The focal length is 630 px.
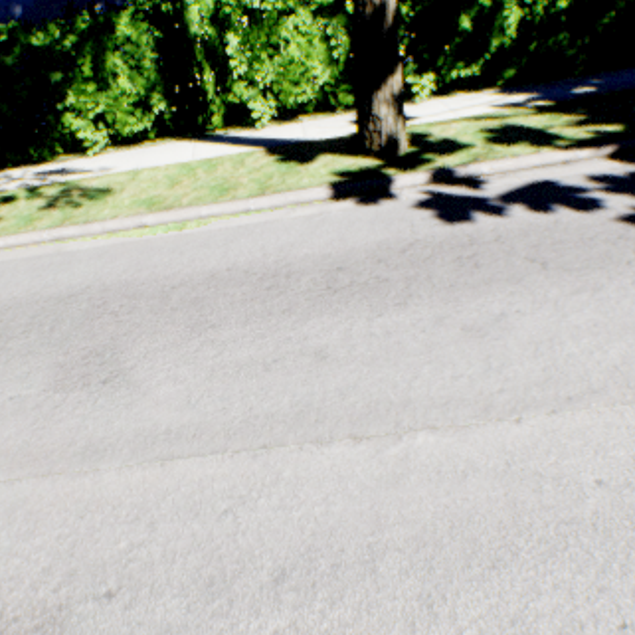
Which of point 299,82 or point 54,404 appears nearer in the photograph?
point 54,404

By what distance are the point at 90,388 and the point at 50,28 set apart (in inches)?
282

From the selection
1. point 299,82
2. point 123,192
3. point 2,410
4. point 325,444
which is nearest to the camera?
point 325,444

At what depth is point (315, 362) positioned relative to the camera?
523cm

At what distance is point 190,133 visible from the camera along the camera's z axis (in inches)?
450

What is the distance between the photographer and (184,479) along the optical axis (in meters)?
4.17

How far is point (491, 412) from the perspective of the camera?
15.1ft

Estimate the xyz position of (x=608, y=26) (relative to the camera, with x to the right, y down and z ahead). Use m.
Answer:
(4.36, -4.41, 11.00)

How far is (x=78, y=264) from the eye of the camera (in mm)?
7277

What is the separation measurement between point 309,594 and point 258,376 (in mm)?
2059

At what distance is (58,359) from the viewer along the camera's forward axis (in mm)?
5547

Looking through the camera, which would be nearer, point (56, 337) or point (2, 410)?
point (2, 410)

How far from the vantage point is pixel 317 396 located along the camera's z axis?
191 inches

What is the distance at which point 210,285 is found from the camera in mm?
6521

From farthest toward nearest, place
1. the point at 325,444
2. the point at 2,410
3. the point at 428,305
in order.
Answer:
the point at 428,305 > the point at 2,410 > the point at 325,444

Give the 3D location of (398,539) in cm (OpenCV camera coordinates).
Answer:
(46, 130, 369)

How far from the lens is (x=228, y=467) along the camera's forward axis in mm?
4248

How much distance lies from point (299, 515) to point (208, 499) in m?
0.62

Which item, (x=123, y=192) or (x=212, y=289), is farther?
(x=123, y=192)

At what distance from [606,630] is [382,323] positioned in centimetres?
298

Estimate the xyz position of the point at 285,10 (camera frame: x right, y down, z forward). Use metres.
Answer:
(-0.56, -4.65, 10.19)

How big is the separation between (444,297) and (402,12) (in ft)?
20.7

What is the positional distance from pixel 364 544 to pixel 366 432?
970 millimetres
